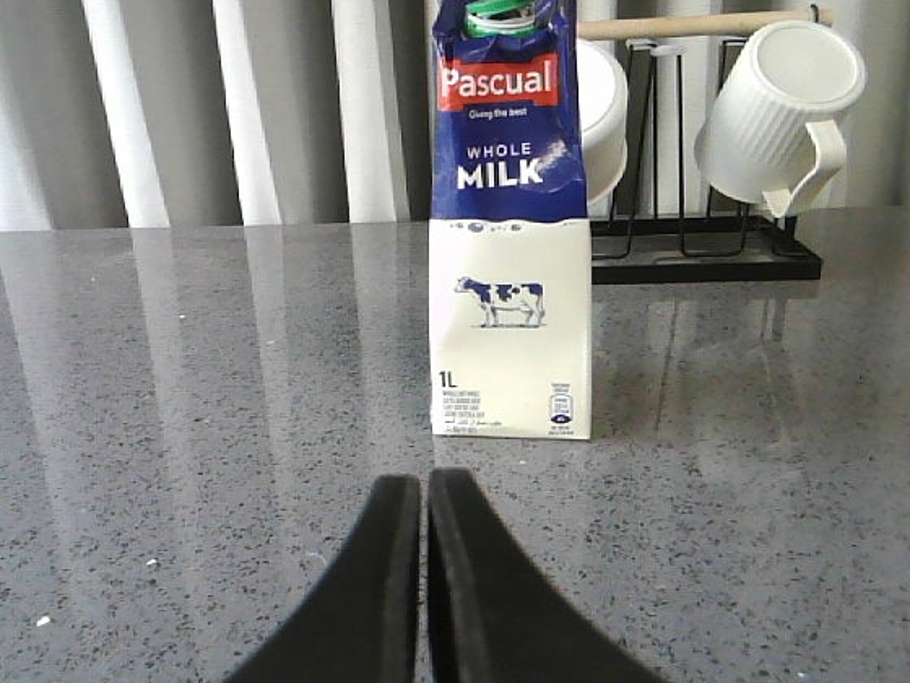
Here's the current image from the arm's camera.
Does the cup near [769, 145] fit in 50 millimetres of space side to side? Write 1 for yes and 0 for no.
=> 0
